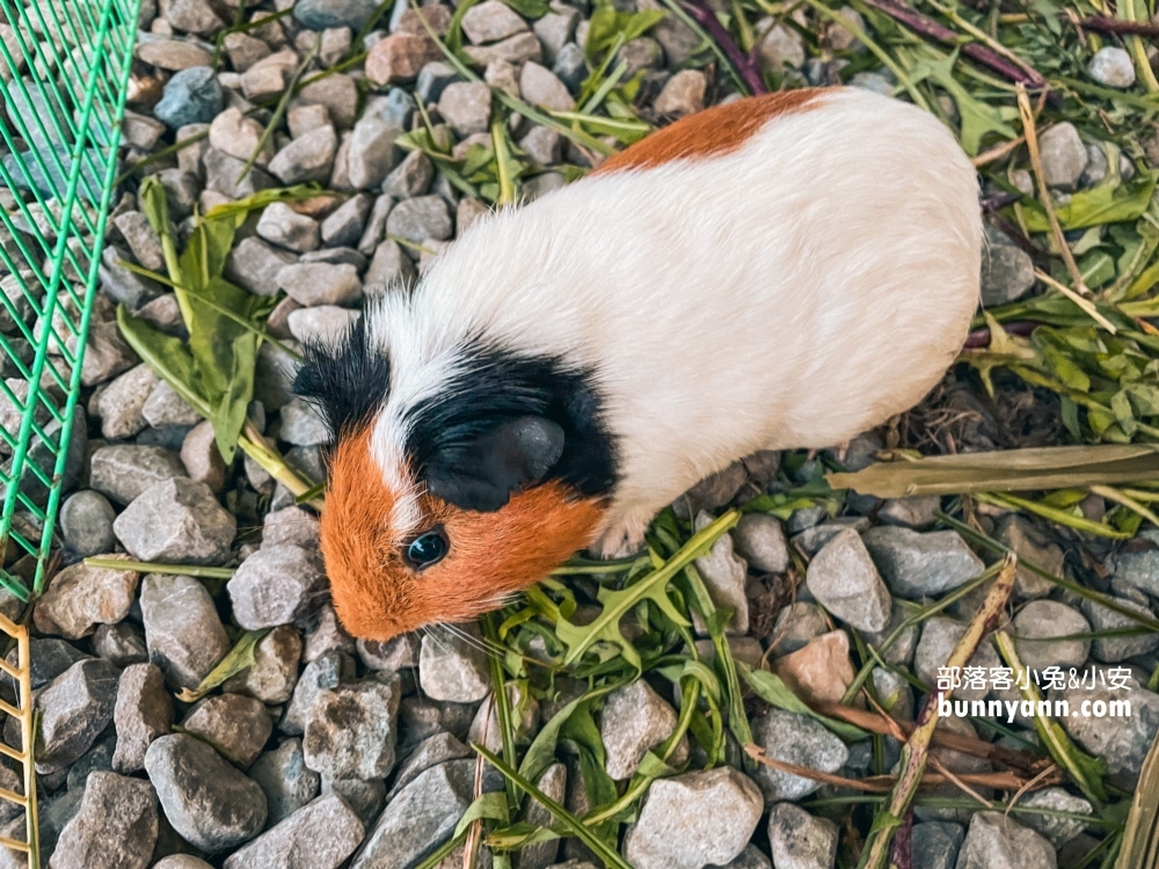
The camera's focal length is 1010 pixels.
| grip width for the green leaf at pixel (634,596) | 0.020m. |
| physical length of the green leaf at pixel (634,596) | 0.067m. |
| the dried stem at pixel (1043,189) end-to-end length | 0.078m. |
